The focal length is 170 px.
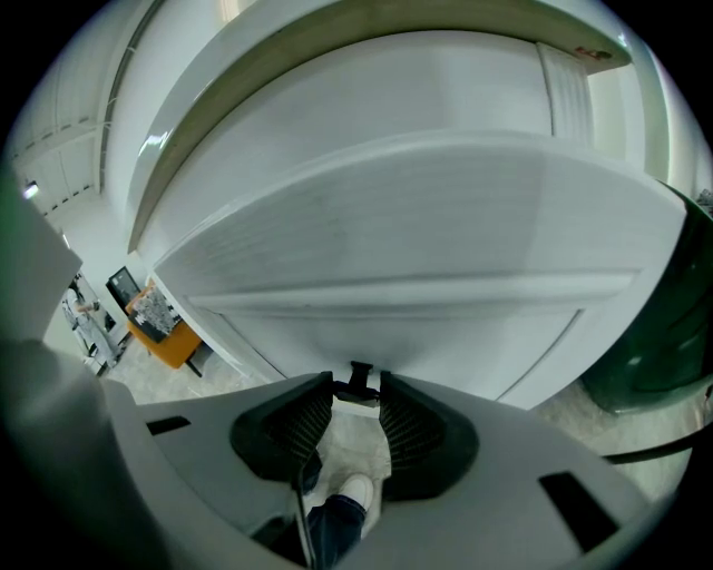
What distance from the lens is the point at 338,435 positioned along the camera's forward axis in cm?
45.5

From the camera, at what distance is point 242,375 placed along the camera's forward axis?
0.723 meters

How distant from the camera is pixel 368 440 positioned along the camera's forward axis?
0.428 meters

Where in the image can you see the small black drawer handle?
(360, 384)
